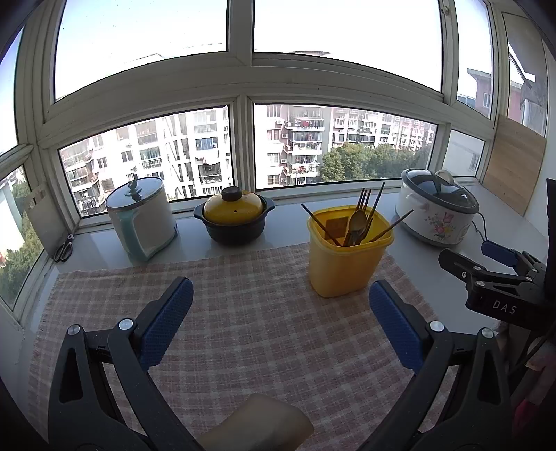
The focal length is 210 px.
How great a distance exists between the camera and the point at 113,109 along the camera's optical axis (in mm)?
386

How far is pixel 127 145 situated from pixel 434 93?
1190mm

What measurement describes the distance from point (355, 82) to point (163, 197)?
2.005 feet

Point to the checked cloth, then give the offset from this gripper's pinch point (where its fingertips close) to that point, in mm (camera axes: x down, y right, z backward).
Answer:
[243, 312], offset (135, -63, -229)

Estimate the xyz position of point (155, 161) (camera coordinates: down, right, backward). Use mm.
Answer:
(-176, -376, -559)

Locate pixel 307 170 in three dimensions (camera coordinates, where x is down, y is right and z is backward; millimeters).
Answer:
(-165, 99, -716)

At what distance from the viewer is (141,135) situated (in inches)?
19.81

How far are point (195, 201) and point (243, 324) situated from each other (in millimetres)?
446

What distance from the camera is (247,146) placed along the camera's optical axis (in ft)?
1.875

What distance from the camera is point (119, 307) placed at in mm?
327

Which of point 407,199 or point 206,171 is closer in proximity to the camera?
point 407,199

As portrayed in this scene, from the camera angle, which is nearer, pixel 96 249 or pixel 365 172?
pixel 96 249

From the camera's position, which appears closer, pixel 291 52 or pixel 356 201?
pixel 291 52

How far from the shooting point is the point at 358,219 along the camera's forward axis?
376 mm

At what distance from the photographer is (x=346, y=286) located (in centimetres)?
36.7

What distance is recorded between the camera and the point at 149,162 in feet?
1.824

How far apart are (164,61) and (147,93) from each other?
0.094m

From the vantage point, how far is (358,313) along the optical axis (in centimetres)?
35.2
